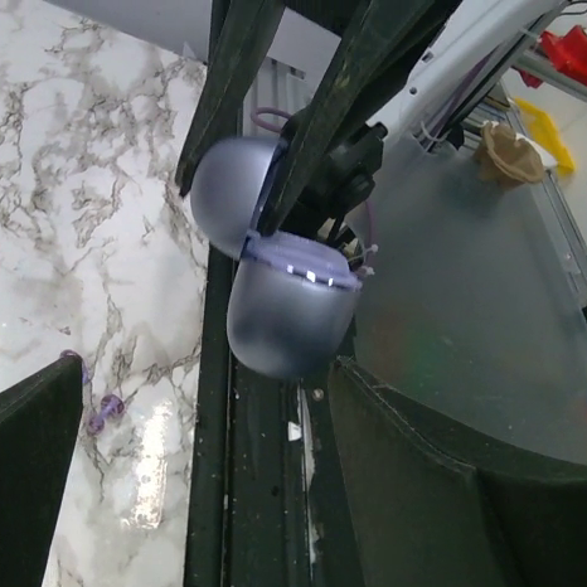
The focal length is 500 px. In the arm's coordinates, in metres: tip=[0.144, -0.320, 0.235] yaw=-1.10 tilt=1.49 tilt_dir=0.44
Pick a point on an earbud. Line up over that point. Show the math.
Earbud: at (294, 290)
Spot straight below the gripper: (205, 370)
Gap right in the picture ~ -0.001 m
Gap up in the picture ~ -0.012 m (measured in the arm's xy plane; from this camera angle, the point appears above the landing spot)
Picture right, in the arm's axes = (cos(yaw), sin(yaw)) = (cos(-1.10), sin(-1.10)) = (0.454, -0.891)
Picture up, in the arm's axes = (-sin(yaw), cos(yaw)) = (0.891, 0.454)
Move = gap right * picture right + gap up * picture up = -0.001 * (0.454, -0.891) + (-0.012) * (0.891, 0.454) = (-0.011, -0.005) m
Target = tip + move = (0.144, -0.320) + (-0.011, -0.005) = (0.133, -0.325) m
Distance to move = sqrt((-0.011)**2 + (-0.005)**2) = 0.012 m
Lined up already (within 0.02 m)? 0.012 < 0.02, so yes
